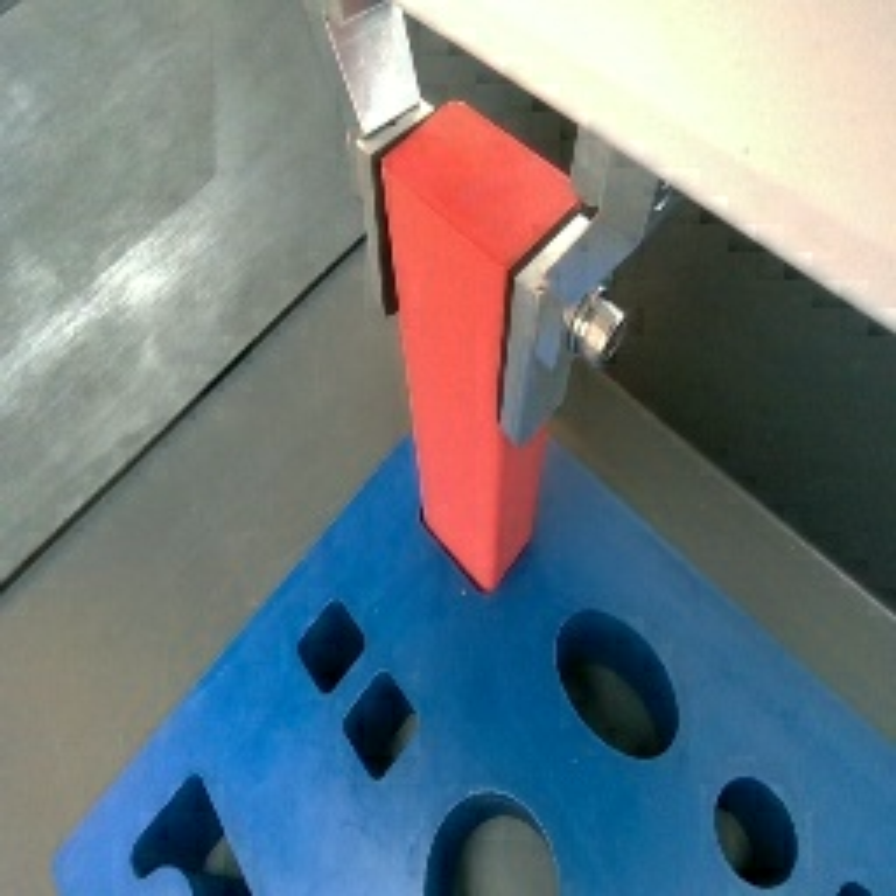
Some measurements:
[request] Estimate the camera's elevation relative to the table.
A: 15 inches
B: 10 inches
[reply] B
